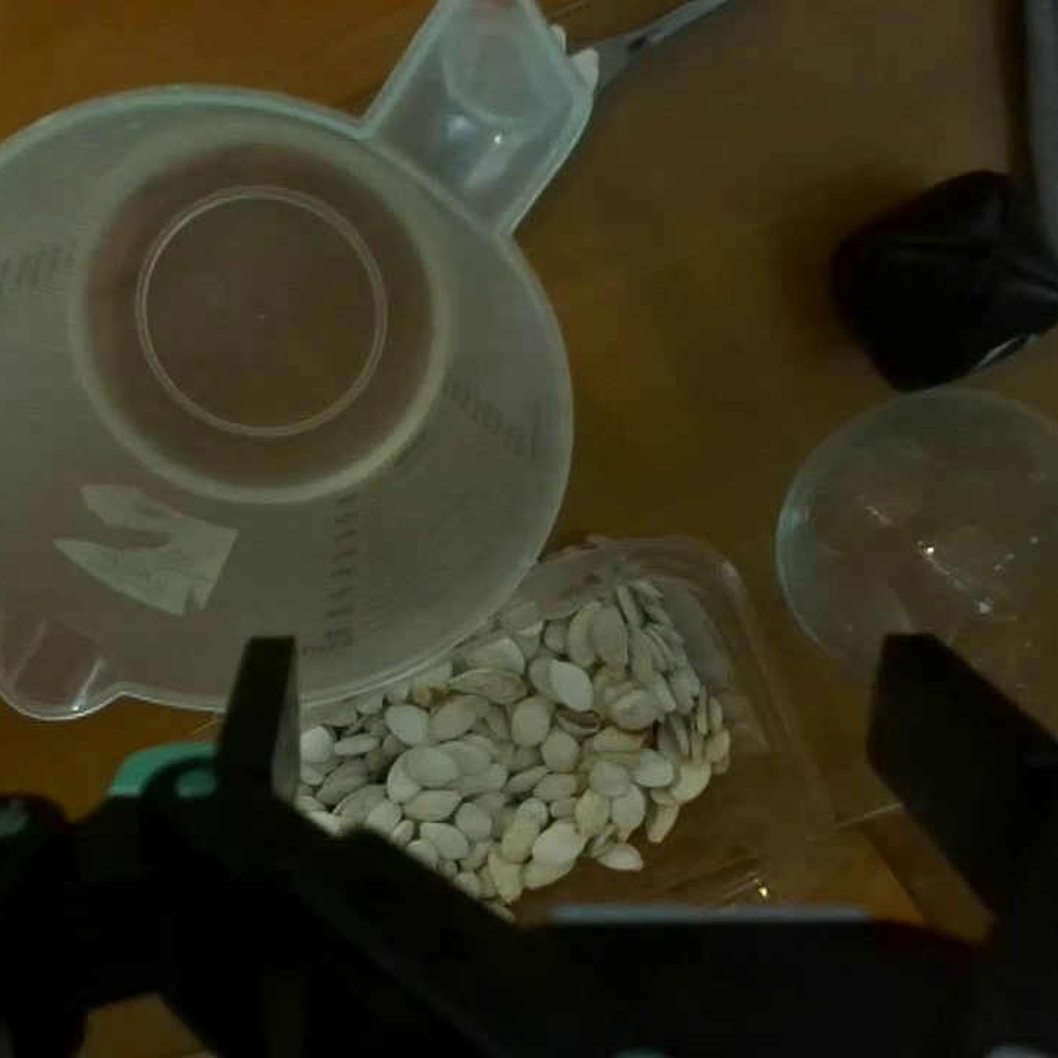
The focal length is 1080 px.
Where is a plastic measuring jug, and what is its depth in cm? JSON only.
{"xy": [222, 379], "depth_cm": 32.9}
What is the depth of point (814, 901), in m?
0.400
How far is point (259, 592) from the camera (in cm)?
27.9
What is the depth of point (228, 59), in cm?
29.8
